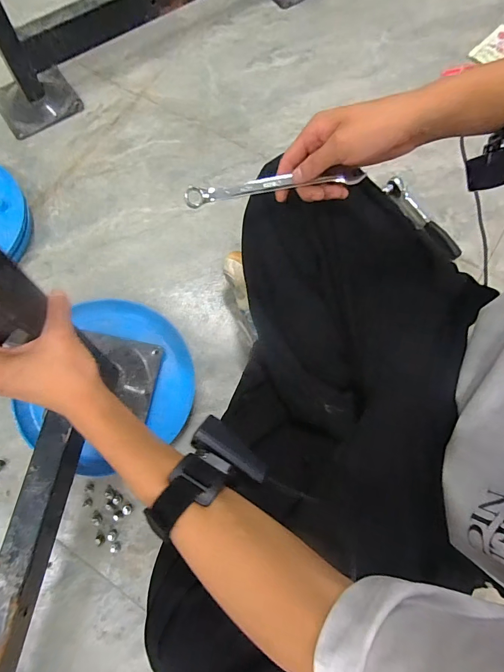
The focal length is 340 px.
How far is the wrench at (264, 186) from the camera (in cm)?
36.2
